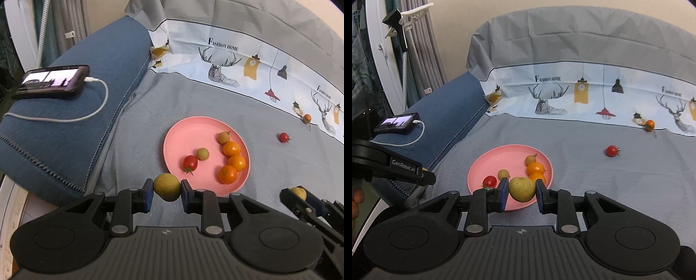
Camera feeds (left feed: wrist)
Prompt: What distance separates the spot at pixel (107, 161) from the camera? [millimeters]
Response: 298 mm

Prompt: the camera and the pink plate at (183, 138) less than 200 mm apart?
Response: no

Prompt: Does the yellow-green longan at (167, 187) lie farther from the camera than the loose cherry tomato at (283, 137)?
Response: no

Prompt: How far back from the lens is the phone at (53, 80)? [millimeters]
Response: 201 mm

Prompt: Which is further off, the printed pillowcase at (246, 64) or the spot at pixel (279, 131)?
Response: the printed pillowcase at (246, 64)

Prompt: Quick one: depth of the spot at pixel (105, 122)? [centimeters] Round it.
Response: 30 cm

